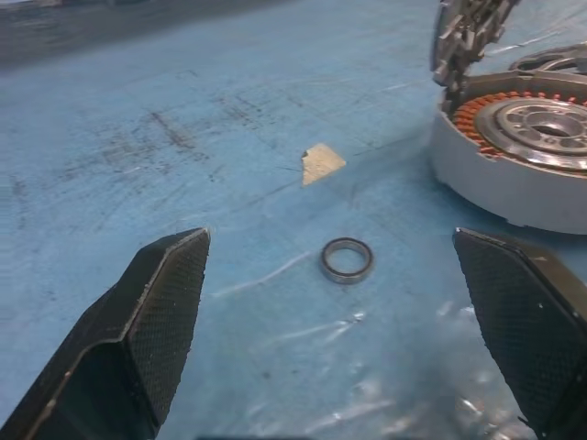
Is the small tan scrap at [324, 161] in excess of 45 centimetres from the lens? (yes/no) No.
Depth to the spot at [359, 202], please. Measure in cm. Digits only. 16.3
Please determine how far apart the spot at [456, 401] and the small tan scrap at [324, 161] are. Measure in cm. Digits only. 12.3
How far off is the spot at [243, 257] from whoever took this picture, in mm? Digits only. 143
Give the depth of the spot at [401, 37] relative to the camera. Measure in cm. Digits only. 31.4
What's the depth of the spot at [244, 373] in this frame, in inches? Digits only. 4.3
